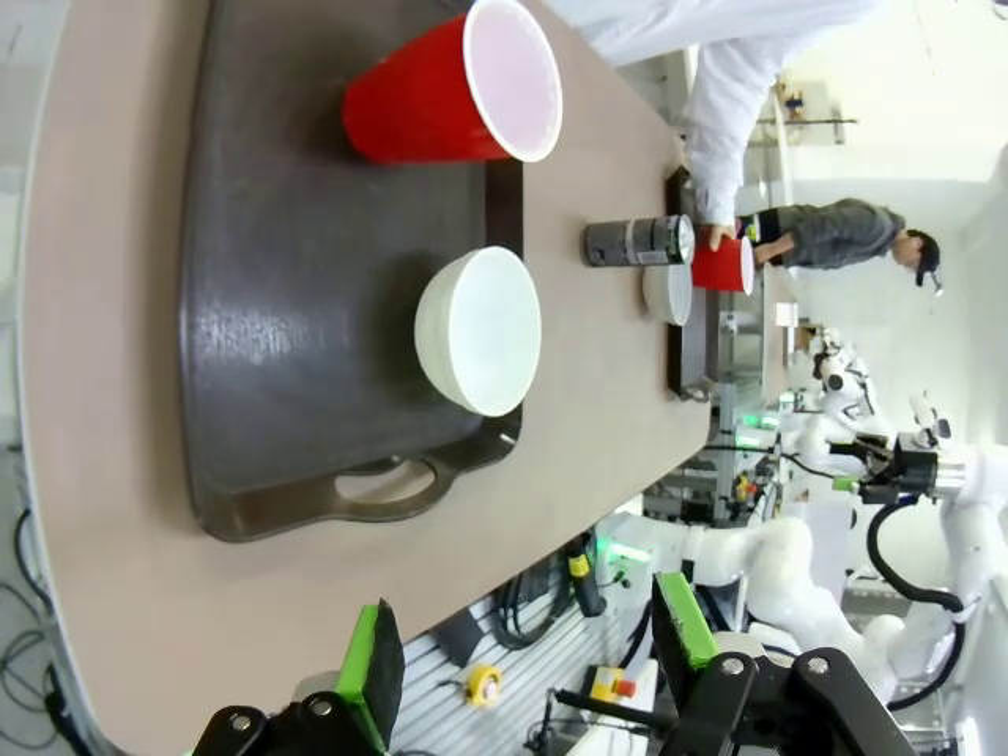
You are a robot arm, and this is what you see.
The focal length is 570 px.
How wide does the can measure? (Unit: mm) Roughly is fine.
50 millimetres
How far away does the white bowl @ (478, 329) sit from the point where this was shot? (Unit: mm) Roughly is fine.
361 millimetres
